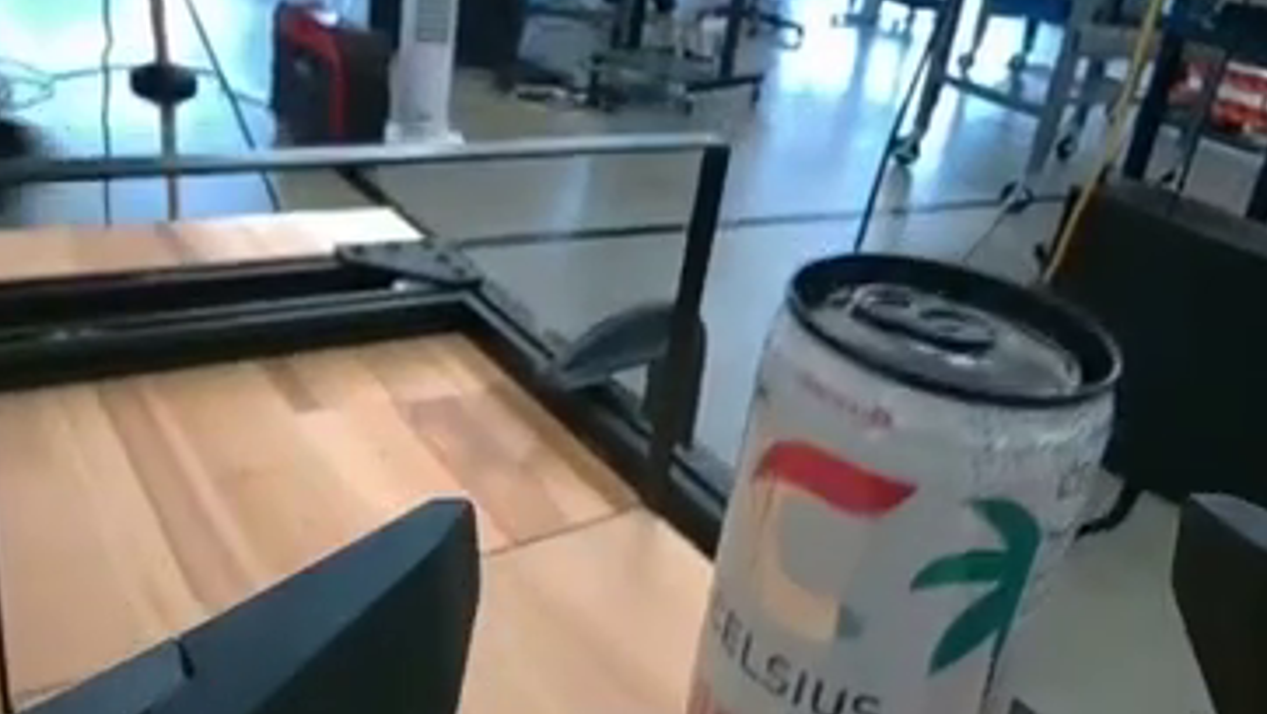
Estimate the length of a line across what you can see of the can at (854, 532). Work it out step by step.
True size ≈ 5.1 cm
Endpoints: (736, 491), (1033, 595)
Size in pixels = √((1033 − 736)² + (595 − 491)²) = 315 px
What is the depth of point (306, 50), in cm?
341.0
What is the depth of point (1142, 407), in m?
2.399
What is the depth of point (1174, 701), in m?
1.822
